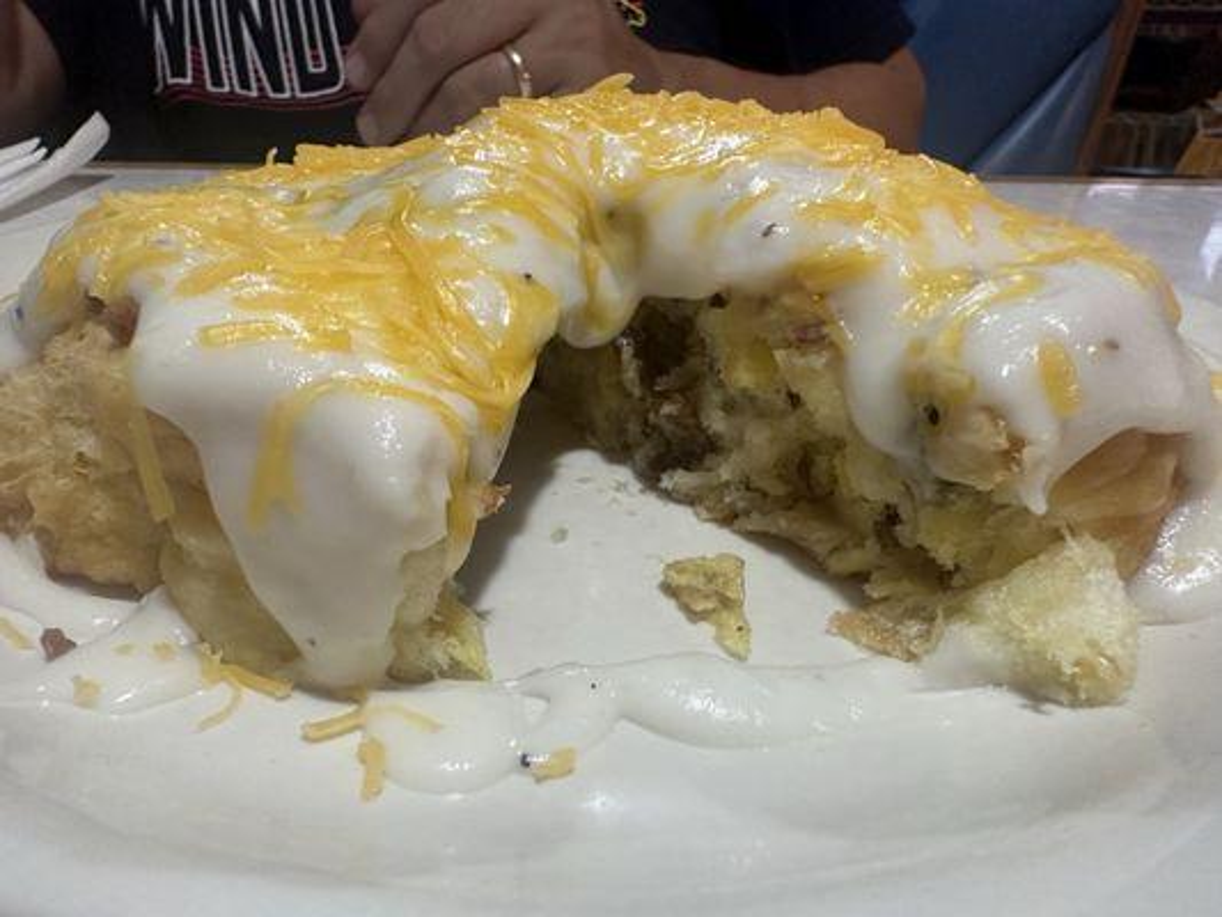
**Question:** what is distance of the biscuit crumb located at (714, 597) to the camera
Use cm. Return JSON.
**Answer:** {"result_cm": 29.8}

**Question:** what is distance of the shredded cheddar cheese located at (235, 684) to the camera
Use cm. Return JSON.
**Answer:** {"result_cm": 26.8}

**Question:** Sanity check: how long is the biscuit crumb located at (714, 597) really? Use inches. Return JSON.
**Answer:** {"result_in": 0.8}

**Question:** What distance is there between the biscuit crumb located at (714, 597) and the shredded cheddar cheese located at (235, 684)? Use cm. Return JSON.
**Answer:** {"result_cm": 8.0}

